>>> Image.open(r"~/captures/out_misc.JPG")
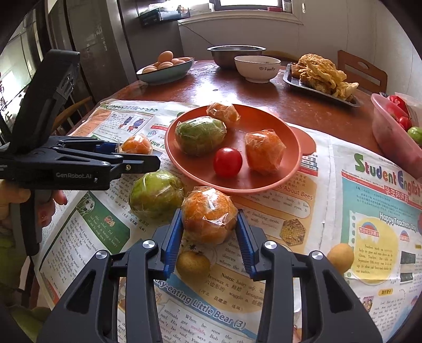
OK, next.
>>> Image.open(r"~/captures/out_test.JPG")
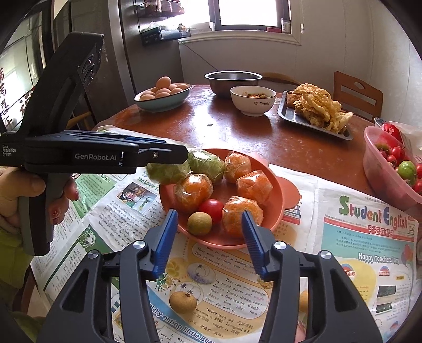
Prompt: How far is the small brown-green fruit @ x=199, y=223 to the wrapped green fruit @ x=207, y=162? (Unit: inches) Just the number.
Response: 3.1

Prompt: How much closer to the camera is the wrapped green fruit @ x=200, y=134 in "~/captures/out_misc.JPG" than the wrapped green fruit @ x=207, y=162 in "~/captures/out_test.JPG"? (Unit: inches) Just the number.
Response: 1.5

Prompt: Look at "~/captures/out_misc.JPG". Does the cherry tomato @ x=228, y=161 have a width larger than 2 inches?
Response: Nope

